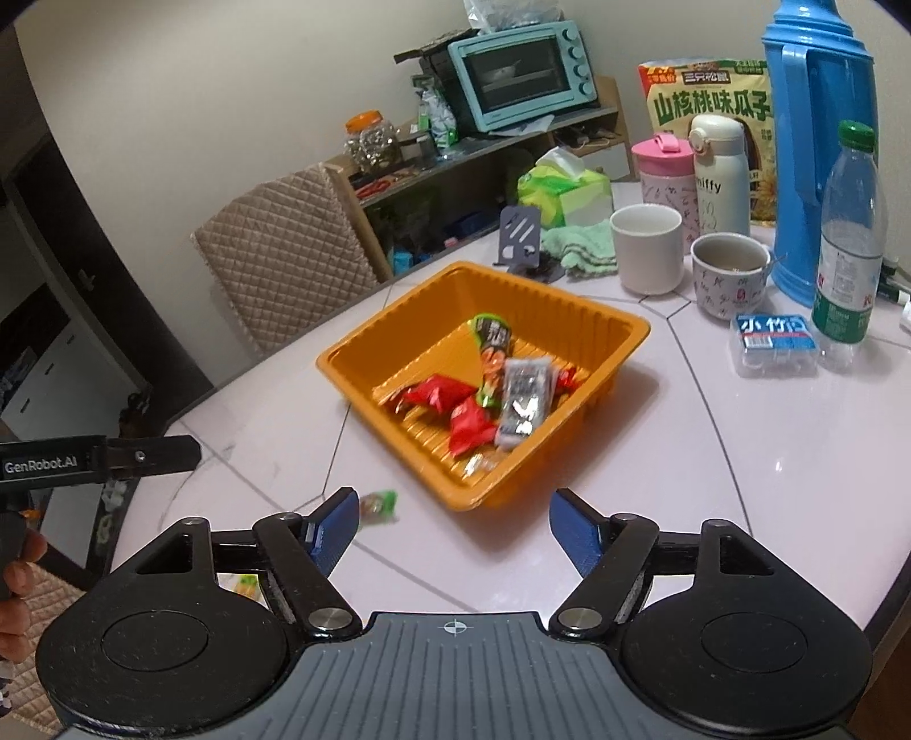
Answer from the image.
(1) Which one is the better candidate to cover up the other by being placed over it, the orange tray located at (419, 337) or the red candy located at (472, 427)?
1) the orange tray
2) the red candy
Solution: 1
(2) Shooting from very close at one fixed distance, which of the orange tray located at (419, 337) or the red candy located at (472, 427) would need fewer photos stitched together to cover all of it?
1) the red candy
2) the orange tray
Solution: 1
